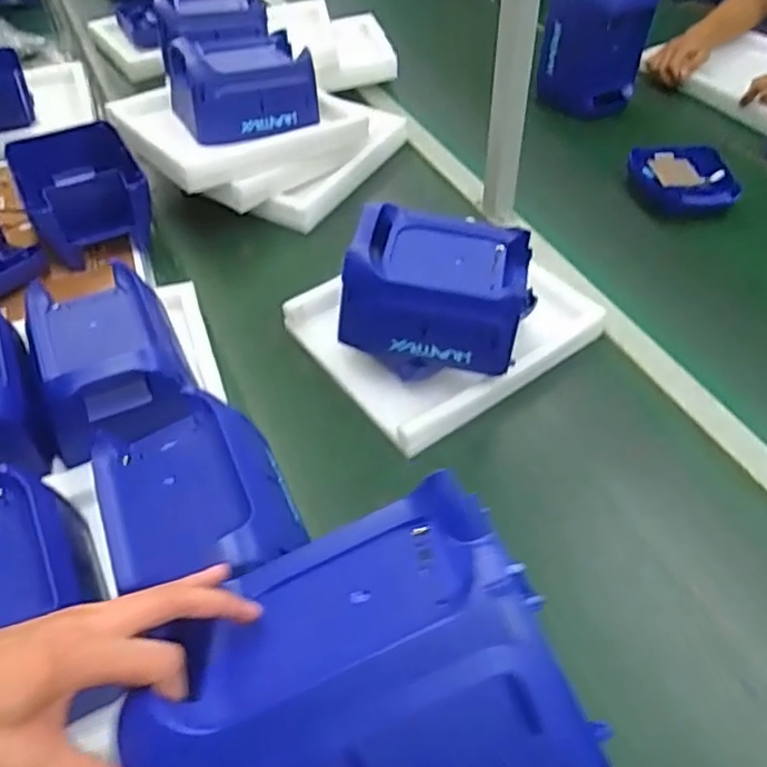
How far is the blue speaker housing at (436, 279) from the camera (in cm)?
82.3
